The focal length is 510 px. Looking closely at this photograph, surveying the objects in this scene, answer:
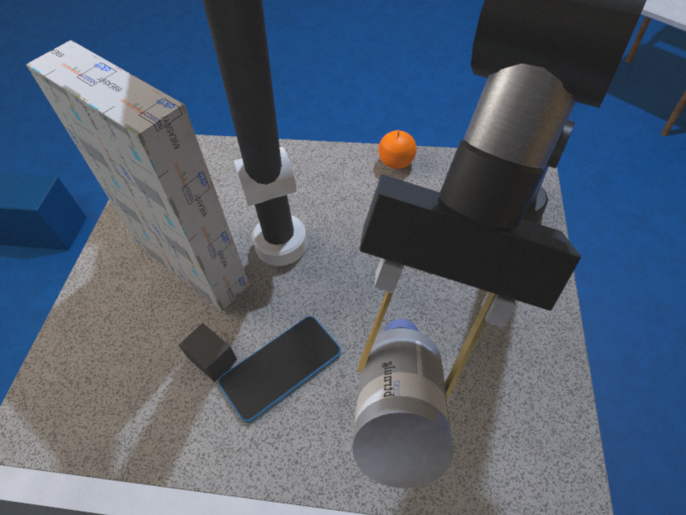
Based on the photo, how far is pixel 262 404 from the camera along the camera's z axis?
0.655 m

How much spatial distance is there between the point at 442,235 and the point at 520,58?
10.5 cm

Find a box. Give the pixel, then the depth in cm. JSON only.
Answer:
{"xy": [146, 166], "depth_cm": 52.5}

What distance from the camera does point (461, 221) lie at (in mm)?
303

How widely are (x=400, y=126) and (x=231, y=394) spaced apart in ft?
6.152

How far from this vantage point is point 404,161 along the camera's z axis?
2.850ft

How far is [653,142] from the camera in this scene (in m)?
2.186

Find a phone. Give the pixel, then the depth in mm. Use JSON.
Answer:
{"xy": [278, 368], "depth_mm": 683}

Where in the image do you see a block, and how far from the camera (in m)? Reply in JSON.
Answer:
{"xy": [208, 351], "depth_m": 0.665}

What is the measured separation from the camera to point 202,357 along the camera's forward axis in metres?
0.661

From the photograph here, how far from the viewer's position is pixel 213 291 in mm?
706

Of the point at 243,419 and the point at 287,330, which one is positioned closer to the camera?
the point at 243,419

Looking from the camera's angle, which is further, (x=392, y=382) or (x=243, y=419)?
(x=243, y=419)

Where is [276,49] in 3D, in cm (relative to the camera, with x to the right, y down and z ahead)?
(-35.8, -111.2, 272.7)

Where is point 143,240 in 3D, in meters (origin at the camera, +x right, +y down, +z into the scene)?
(-0.303, -0.026, 0.771)

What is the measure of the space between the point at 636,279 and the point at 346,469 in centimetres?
157.5

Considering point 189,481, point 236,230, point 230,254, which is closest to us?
point 189,481

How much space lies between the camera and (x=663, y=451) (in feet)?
4.766

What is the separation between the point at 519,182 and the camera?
0.287 m

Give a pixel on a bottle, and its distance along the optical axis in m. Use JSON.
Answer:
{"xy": [402, 411], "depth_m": 0.309}

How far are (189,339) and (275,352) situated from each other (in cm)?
11.6
